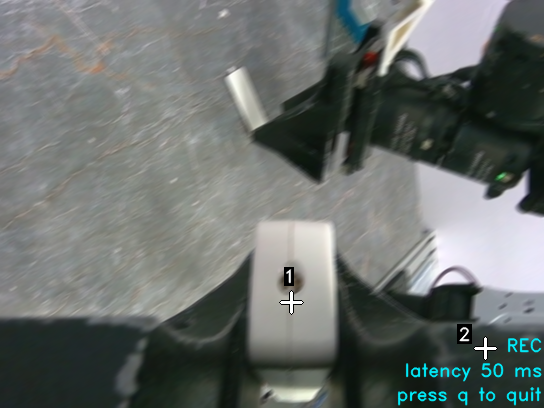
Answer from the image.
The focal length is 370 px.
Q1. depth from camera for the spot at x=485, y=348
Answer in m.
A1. about 0.032 meters

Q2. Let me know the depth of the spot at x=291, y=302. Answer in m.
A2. about 0.083 meters

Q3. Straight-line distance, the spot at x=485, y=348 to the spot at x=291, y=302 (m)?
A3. about 0.054 meters

